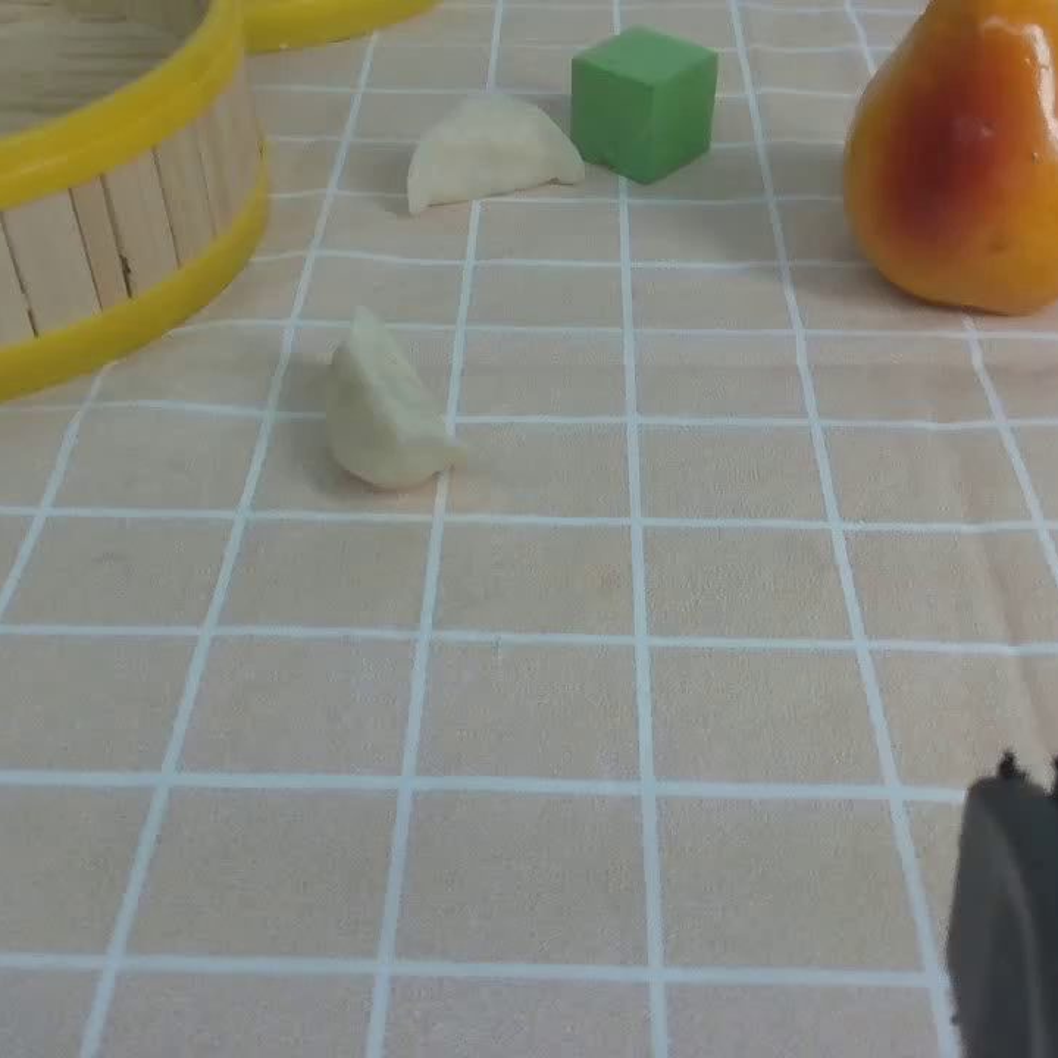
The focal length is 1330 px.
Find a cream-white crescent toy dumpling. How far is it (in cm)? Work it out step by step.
Location: (494, 149)
Endpoints: (412, 161), (561, 132)
Size in the image = √((561 - 412)² + (161 - 132)²) = 152 px
Actual size ≈ 5.0 cm
Depth = focal length · actual size / size in the image = 1330 · 5.0 / 152 = 43.8 cm
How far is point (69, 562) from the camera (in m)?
0.32
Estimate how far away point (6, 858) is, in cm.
25.6
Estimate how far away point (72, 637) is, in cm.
29.9
